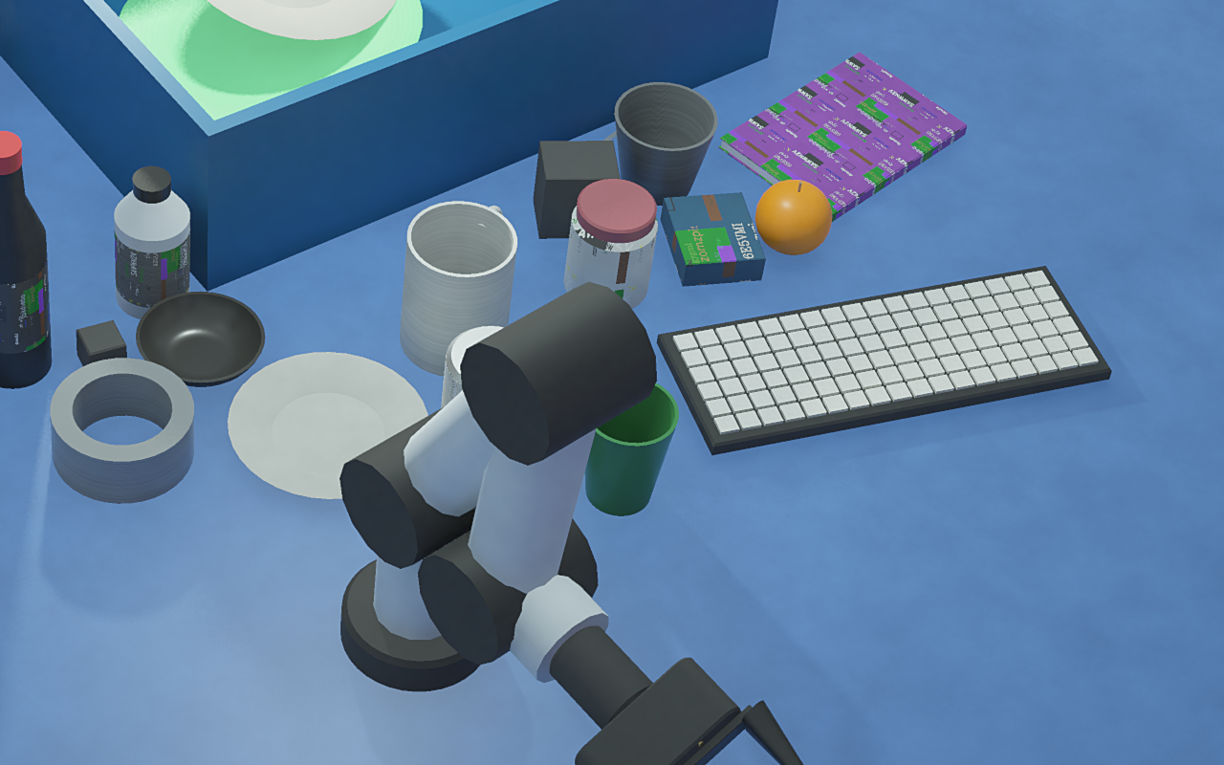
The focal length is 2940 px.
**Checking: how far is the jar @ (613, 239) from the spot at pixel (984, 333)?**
1.1 ft

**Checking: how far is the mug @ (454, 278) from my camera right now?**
7.5 ft

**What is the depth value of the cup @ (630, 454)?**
7.3 ft

